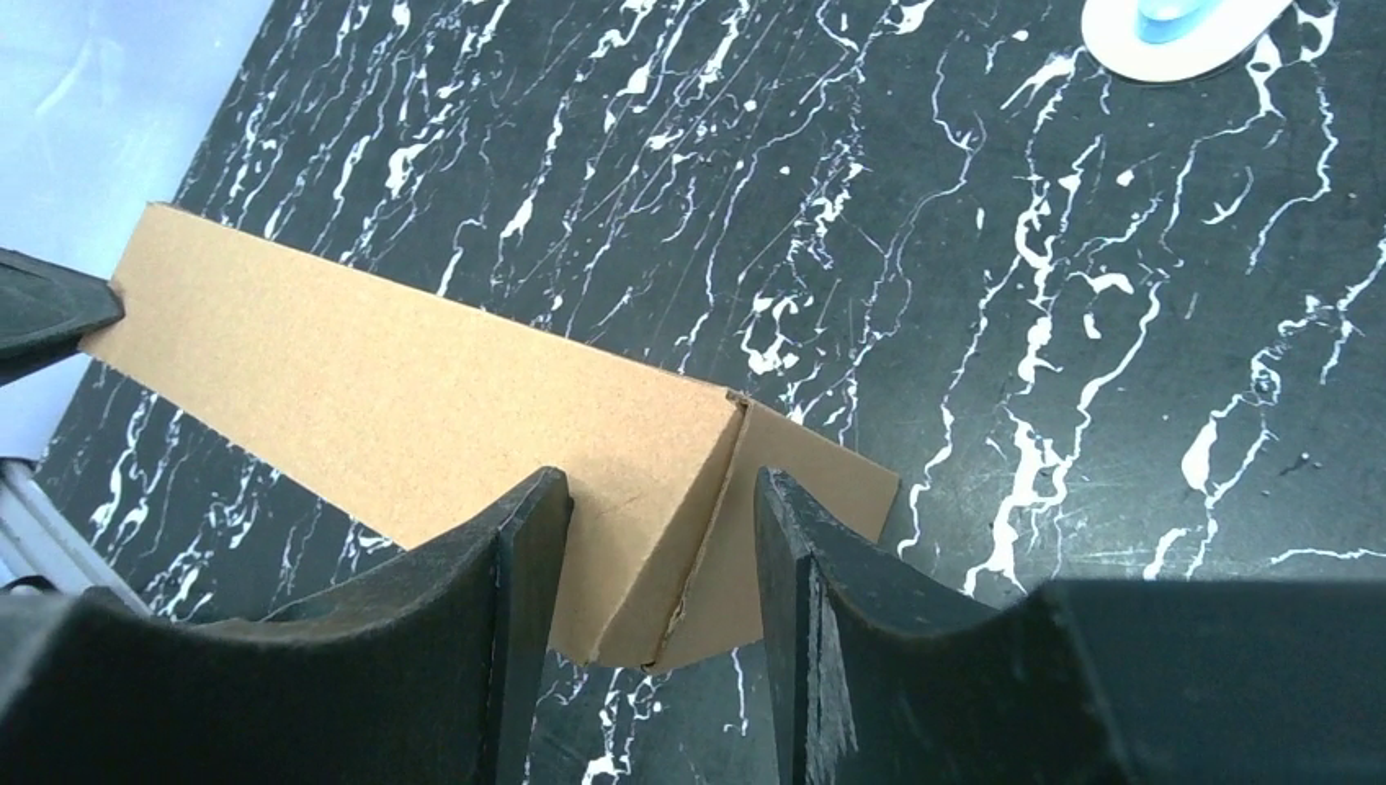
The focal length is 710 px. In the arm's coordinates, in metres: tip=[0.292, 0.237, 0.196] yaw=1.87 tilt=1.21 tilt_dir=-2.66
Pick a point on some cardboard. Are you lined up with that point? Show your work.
Cardboard: pixel (391, 393)
Spot straight below the gripper: (657, 483)
Gap right in the picture ≈ -0.078 m
Gap up in the picture ≈ 0.030 m
Picture right, in the arm's axes = (cos(yaw), sin(yaw)) = (cos(1.87), sin(1.87)) = (-0.295, 0.956)
Picture up, in the arm's axes = (-sin(yaw), cos(yaw)) = (-0.956, -0.295)
Move = gap right × picture right + gap up × picture up = -0.078 × (-0.295, 0.956) + 0.030 × (-0.956, -0.295) = (-0.006, -0.083) m
New position = tip + move = (0.292, 0.237) + (-0.006, -0.083) = (0.286, 0.154) m
Distance to move = √((-0.006)² + (-0.083)²) = 0.083 m
Lined up (within 0.02 m)? 0.083 ≥ 0.02, so no
